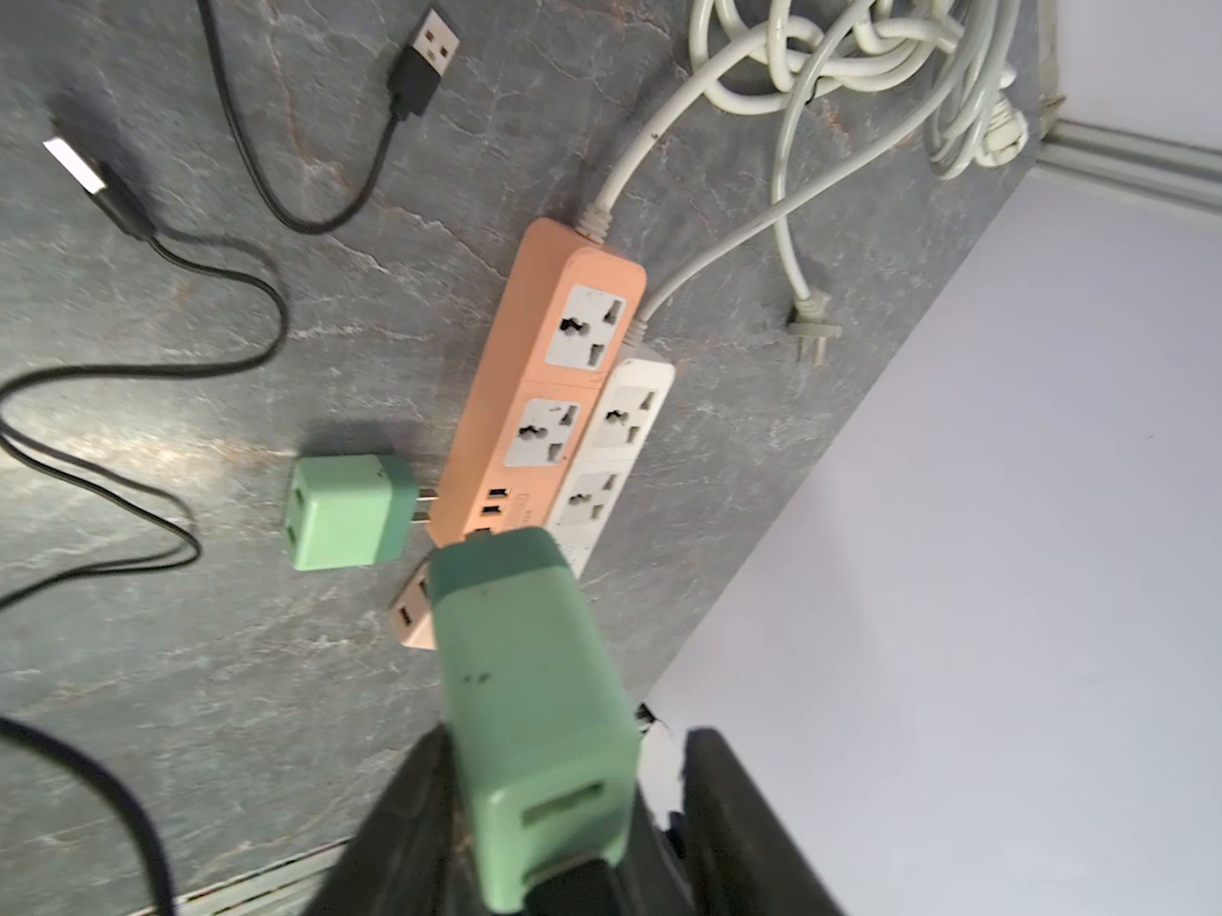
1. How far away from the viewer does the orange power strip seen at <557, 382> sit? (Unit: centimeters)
About 24.8 cm.
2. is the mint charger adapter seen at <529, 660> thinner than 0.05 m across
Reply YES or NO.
YES
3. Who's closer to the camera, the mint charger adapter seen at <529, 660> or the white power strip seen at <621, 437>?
Closer: the mint charger adapter
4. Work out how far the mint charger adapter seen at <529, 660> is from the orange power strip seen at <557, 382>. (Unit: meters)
roughly 0.176 m
